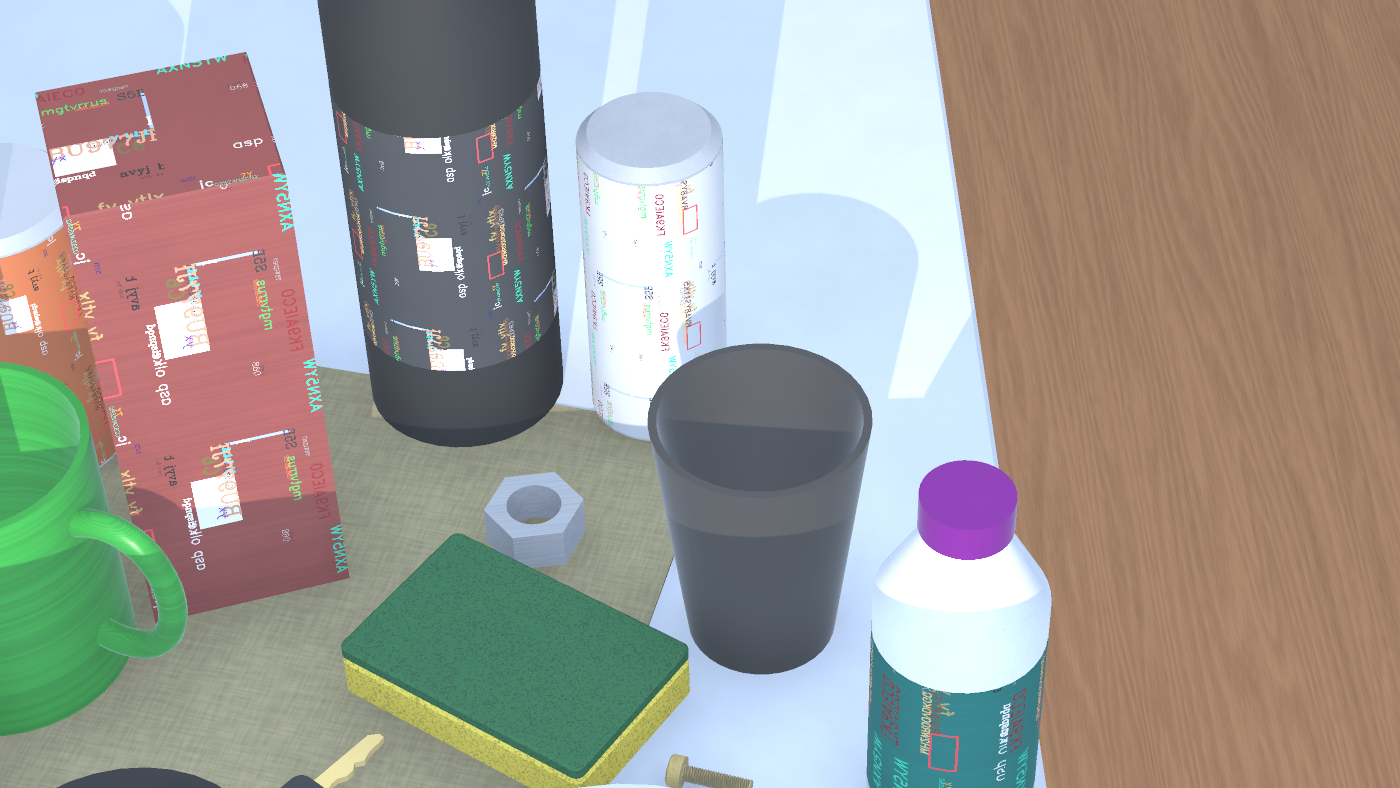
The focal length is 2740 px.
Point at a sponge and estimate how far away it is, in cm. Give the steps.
Position in the image: (516, 668)
Edge pixels: (382, 603), (649, 736)
Size in the image = √((649 - 382)² + (736 - 603)²) = 298 px
Actual size ≈ 10.7 cm
Distance from the camera = focal length × actual size / size in the image = 2740 × 10.7 / 298 = 98.4 cm
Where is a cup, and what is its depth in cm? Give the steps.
Position in the image: (760, 542)
Edge pixels: (744, 344), (809, 660)
Size in the image = √((809 - 744)² + (660 - 344)²) = 323 px
Actual size ≈ 11.6 cm
Distance from the camera = focal length × actual size / size in the image = 2740 × 11.6 / 323 = 98.4 cm
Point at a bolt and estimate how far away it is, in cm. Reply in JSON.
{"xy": [699, 775], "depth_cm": 93.1}
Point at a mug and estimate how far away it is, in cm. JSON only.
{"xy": [66, 562], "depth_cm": 92.5}
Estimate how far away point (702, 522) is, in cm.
91.7
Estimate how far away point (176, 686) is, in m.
0.974
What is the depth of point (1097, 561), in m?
2.109
